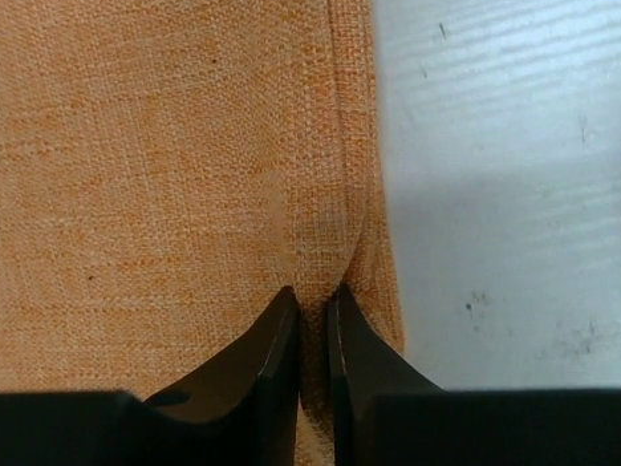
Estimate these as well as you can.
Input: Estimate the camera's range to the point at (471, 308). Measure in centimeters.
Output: 15.0 cm.
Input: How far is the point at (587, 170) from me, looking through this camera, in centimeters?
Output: 13.5 cm.
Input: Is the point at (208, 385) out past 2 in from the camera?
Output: Yes.
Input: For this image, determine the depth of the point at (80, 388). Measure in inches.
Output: 7.4 in.
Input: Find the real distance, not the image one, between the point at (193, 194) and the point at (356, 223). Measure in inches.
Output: 2.1 in.
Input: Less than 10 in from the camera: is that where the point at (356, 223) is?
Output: Yes.
